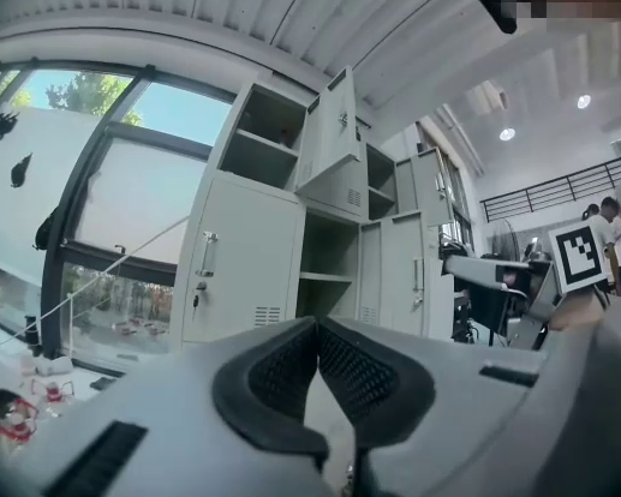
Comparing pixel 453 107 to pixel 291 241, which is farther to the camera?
pixel 453 107

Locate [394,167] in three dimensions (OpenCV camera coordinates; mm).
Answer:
(482, -459, 914)

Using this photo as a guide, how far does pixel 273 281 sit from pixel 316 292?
45.7cm

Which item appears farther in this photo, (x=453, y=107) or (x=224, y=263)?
(x=453, y=107)

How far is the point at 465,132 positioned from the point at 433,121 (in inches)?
50.57

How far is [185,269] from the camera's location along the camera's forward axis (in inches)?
15.30

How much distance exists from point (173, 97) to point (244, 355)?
187.2 centimetres

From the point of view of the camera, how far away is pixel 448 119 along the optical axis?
10.211ft

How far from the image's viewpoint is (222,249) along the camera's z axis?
439 millimetres

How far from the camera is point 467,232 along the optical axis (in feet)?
13.079

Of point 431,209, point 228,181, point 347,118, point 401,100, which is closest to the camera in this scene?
point 347,118

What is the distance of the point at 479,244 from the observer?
157.83 inches

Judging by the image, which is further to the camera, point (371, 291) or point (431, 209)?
point (431, 209)

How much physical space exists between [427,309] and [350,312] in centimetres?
30.5

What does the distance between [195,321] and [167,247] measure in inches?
32.50

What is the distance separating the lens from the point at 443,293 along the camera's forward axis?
91.9 centimetres

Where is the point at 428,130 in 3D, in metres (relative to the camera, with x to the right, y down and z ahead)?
(2.920, -2.879, 3.429)

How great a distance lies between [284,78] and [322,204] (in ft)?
4.613

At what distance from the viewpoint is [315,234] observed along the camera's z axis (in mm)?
986

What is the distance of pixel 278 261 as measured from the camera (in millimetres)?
510

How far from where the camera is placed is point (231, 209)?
0.457m

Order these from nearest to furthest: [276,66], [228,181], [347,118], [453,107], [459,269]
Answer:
1. [459,269]
2. [347,118]
3. [228,181]
4. [276,66]
5. [453,107]

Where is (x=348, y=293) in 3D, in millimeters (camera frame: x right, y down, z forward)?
(153, 183, 714)
